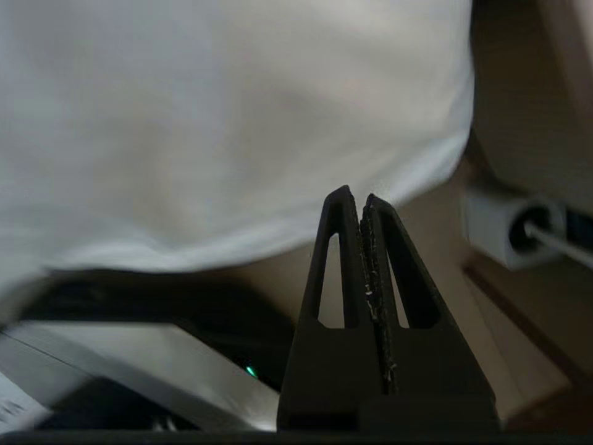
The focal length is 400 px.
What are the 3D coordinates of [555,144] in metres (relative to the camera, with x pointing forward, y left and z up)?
(0.395, -0.270, 0.082)

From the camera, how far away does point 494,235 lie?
594 mm

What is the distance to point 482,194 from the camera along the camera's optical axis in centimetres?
60.4

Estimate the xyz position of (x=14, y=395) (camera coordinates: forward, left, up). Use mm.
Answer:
(464, 306, -188)

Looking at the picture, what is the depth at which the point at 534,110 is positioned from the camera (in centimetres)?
41.4

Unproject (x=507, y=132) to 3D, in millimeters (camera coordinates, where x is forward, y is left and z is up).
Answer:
(484, -266, 113)

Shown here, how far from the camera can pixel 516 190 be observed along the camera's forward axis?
22.19 inches

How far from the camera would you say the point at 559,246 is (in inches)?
21.20

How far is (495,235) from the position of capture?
23.27 inches

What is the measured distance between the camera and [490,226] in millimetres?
598

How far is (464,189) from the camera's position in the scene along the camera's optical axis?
0.631m

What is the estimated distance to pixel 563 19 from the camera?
0.137 metres
